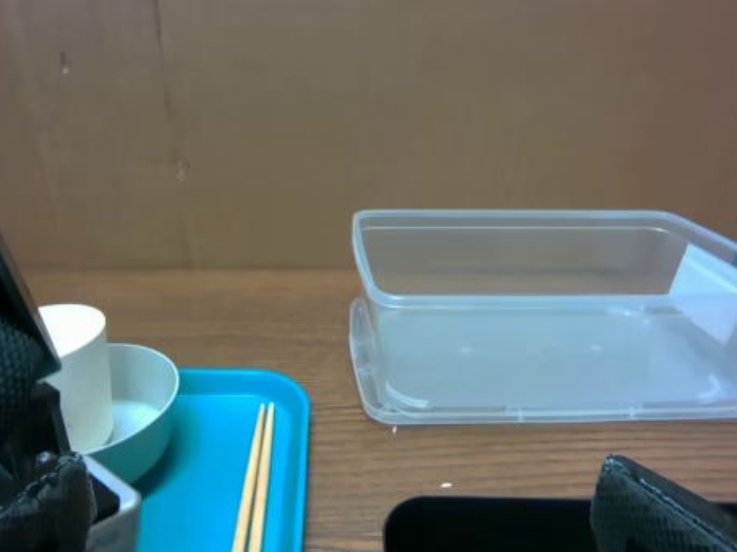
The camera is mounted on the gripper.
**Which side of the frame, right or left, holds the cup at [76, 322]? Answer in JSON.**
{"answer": "left"}

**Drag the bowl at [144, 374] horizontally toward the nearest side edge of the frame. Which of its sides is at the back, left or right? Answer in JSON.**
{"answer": "right"}

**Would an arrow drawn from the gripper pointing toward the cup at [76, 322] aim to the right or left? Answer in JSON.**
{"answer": "left"}

